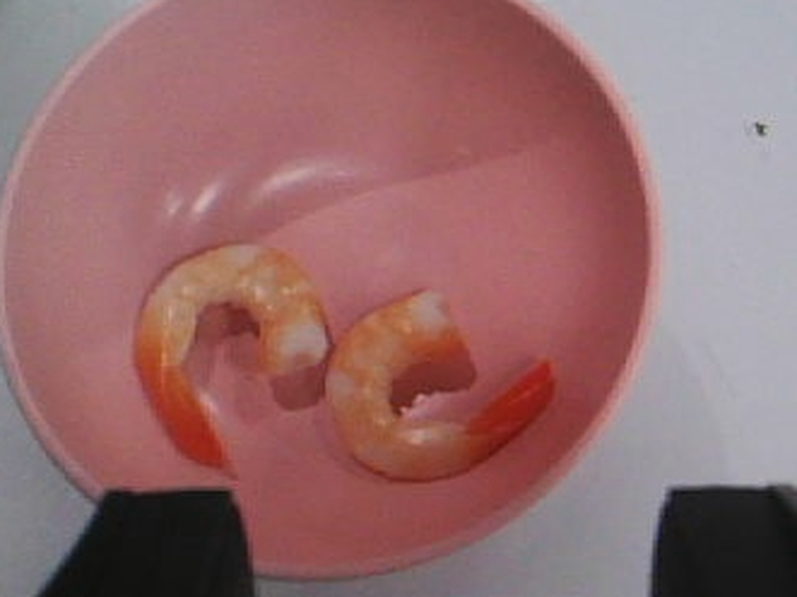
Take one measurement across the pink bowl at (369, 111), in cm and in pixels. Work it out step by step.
Physical span ≈ 13.0 cm
Opposite edges: (35, 123), (621, 387)
Span in pixels = √((621 − 35)² + (387 − 123)²) = 643 px
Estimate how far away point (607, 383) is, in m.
0.23
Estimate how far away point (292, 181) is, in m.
0.29
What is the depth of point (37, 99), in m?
0.31
